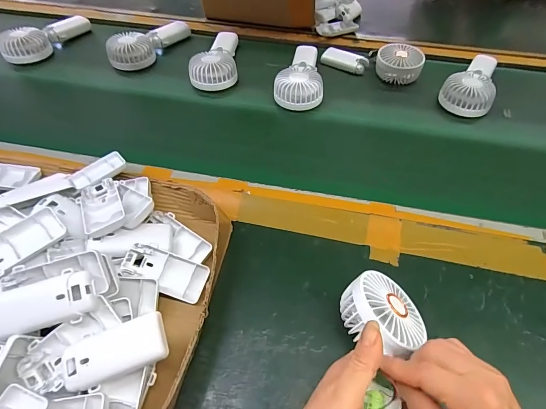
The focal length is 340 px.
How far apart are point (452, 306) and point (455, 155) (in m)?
0.275

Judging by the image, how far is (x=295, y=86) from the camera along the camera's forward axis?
58.0 cm

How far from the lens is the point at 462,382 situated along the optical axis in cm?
23.0

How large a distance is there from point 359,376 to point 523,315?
26.3 centimetres

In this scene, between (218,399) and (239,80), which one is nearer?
(218,399)

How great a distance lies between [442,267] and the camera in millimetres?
412

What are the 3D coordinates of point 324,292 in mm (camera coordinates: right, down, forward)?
(63, 106, 410)

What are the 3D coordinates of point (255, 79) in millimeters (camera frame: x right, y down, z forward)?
(-32, -248, 682)

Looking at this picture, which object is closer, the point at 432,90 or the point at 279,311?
the point at 279,311

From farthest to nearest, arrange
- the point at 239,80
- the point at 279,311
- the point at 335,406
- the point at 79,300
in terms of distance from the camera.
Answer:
the point at 239,80 > the point at 279,311 > the point at 79,300 > the point at 335,406

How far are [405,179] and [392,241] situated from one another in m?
0.153

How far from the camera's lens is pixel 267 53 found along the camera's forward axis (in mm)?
733

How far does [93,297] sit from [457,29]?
1.027 meters

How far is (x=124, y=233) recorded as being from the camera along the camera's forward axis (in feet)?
1.385

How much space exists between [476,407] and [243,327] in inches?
9.57

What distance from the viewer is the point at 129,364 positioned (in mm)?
322

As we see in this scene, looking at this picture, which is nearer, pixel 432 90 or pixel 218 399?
pixel 218 399

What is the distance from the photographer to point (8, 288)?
355 millimetres

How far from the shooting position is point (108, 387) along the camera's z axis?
1.091 ft

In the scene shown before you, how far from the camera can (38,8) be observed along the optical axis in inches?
35.64

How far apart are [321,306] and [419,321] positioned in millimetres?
110

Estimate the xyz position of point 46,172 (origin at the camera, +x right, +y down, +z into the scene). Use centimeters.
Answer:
(-32.5, -4.6, 52.0)

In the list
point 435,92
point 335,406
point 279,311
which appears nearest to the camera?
point 335,406
